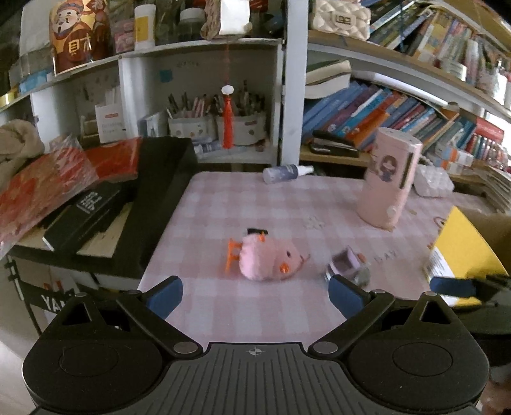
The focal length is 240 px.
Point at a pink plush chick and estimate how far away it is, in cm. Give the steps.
Location: (265, 258)
Edge pixels: (263, 279), (268, 237)
Size in the image = √((268 − 263)² + (279 − 237)²) = 42 px
True size ≈ 5.0 cm
Distance = focal length × true size ÷ size in the image = 240 × 5.0 ÷ 42 = 28.6 cm
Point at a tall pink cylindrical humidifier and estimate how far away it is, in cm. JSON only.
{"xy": [396, 150], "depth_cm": 30.0}
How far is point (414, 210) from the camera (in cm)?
42.8
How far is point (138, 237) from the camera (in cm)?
32.0
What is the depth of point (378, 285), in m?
0.278
